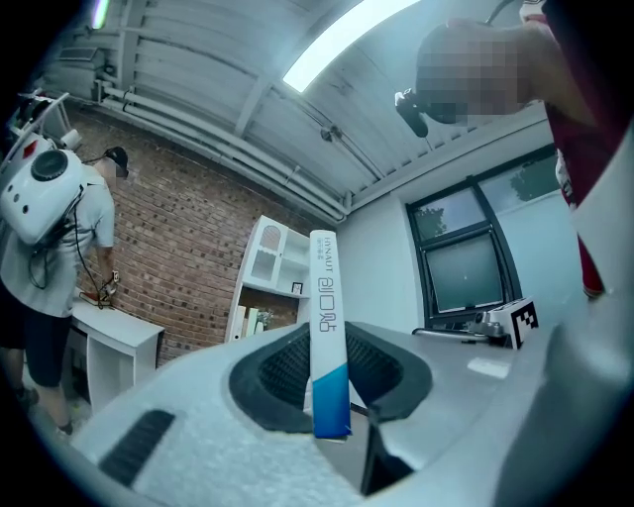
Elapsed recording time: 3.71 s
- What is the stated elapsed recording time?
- The stated elapsed recording time is 3.71 s.
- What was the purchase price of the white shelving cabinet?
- The price of the cabinet cannot be determined from the photo.
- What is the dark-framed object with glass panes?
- A window
- In this image, which is closer: the box at pixel (328, 337) or pixel (418, 258)? Answer in JSON.
- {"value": "box at pixel (328, 337)"}
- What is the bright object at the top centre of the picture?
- It is a long ceiling light.
